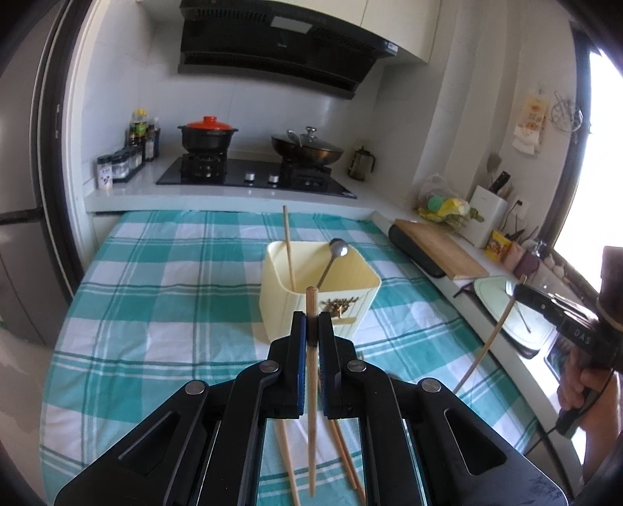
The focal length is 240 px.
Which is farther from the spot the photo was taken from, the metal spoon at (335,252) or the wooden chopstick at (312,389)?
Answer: The metal spoon is farther.
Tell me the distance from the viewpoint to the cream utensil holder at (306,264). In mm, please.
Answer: 408 mm.
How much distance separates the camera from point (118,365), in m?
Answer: Roughly 0.241 m.
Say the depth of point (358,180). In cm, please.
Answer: 127.2 cm from the camera.
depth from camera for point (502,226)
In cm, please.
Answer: 81.6 cm, roughly.
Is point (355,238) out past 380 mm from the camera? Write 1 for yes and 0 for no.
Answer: 1
